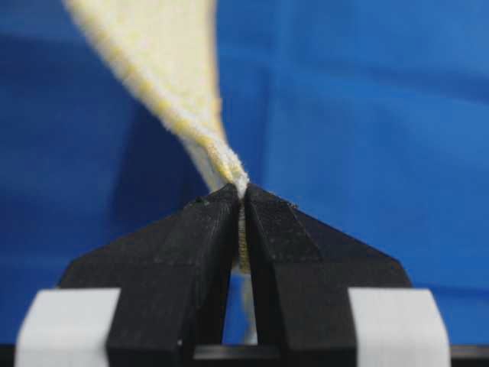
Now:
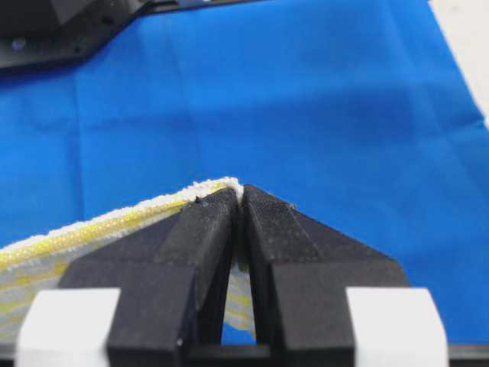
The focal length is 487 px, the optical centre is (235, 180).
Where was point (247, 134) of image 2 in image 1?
out of view
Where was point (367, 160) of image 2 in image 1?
out of view
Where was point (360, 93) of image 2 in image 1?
out of view
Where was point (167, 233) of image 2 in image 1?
on the gripper
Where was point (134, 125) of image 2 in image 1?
out of view
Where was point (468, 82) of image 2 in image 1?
out of view
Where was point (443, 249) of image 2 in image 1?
out of view
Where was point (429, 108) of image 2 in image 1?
out of view
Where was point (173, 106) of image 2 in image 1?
out of view
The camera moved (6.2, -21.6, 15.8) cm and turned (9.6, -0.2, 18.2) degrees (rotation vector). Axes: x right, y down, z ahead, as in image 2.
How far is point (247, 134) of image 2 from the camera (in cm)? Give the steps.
Same point in image 1: out of view, so can't triangulate
Estimated depth ~ 35.5 cm
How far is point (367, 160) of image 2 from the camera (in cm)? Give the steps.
Same point in image 1: out of view, so can't triangulate
Estimated depth ~ 34.2 cm
